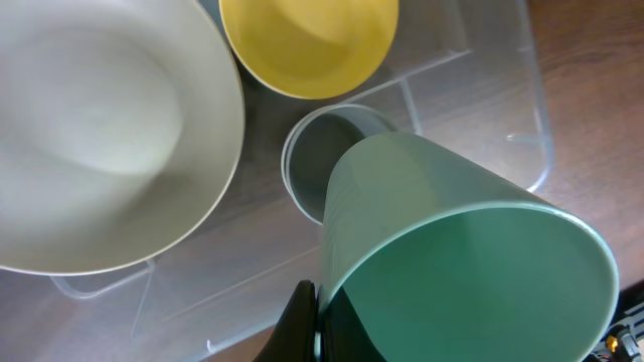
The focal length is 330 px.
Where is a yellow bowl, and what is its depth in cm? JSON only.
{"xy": [309, 44], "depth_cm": 25.8}
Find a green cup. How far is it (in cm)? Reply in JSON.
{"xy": [475, 272], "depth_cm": 14.2}
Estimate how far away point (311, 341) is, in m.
0.066
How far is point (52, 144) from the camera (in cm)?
23.2
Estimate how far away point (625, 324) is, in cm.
42.1
